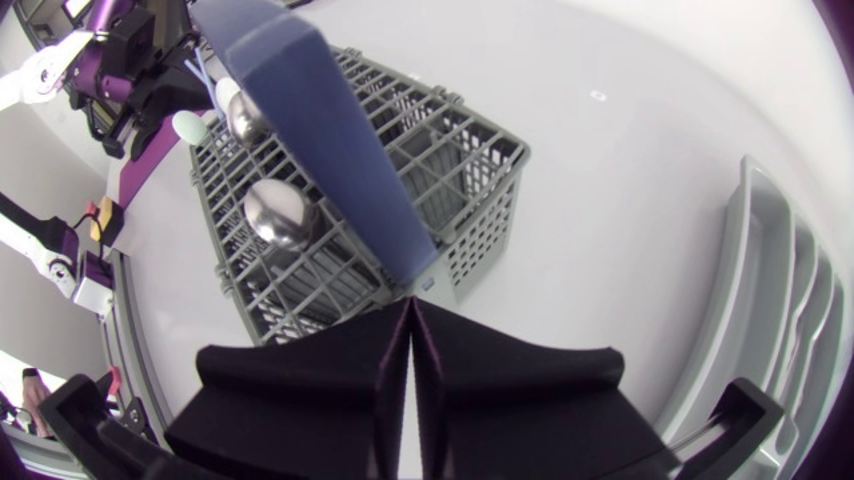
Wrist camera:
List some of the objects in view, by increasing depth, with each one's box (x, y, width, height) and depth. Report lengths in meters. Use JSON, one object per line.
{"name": "metal spoon", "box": [243, 179, 79, 73], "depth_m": 0.099}
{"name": "metal spoon", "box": [226, 91, 45, 57], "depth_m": 0.149}

